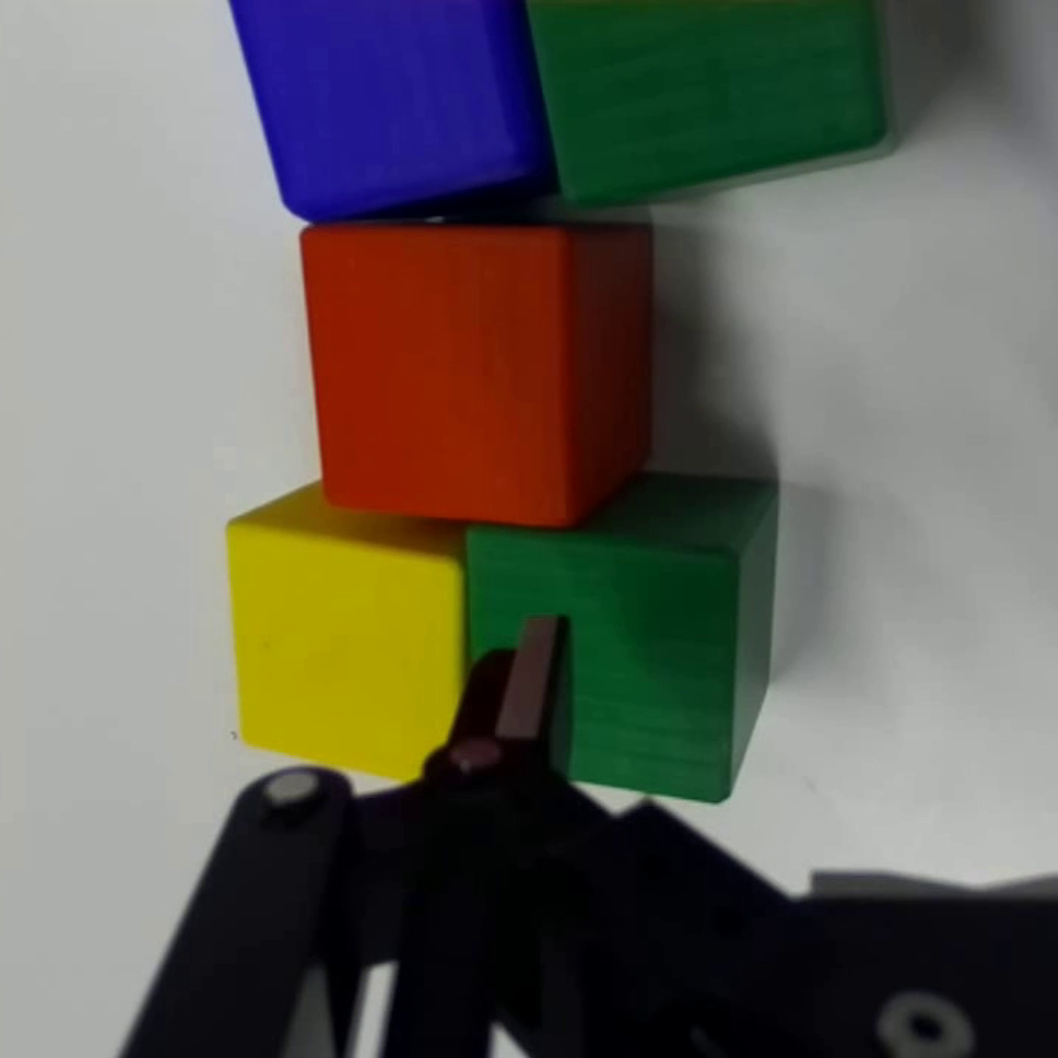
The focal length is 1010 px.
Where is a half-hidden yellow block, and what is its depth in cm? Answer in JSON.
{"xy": [343, 575], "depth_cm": 19.0}
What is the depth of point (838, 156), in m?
0.15
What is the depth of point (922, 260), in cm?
19.4
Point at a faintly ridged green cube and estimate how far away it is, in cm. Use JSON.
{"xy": [656, 578], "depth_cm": 17.3}
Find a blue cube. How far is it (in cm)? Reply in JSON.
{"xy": [396, 78], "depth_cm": 15.9}
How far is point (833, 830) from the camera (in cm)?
23.8
